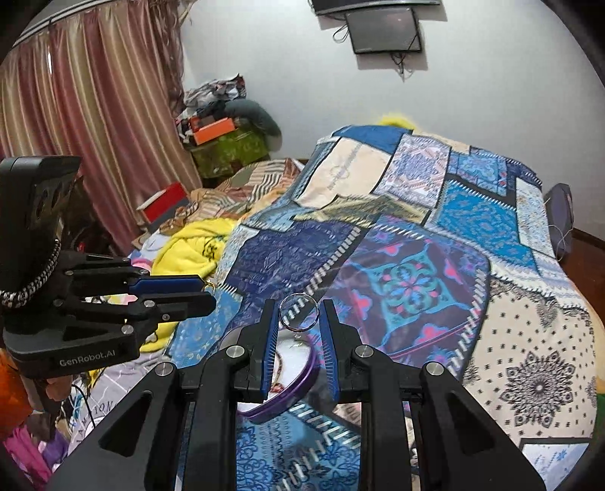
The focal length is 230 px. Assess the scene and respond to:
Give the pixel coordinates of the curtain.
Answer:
(95,124)

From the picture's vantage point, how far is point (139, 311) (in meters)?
0.11

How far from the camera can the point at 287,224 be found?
44.8 centimetres

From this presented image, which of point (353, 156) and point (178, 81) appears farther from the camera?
point (178, 81)

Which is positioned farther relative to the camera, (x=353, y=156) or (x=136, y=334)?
(x=353, y=156)

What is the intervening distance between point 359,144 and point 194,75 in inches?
77.54

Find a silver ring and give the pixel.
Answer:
(298, 328)

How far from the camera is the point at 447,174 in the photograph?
0.51 m

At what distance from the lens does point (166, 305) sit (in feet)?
0.42

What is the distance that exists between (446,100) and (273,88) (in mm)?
1169

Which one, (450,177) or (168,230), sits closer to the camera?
(450,177)

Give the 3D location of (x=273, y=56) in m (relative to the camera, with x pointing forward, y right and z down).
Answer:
(1.204, -0.145, -1.339)

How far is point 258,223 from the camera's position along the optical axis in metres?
0.49

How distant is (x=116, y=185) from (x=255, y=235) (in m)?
1.56

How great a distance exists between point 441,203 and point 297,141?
4.561 ft

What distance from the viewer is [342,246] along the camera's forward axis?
1.098ft

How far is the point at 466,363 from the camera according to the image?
182 millimetres

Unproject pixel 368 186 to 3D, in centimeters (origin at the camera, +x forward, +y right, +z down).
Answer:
(57.1, 19.2, -16.5)

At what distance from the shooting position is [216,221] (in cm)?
58.9
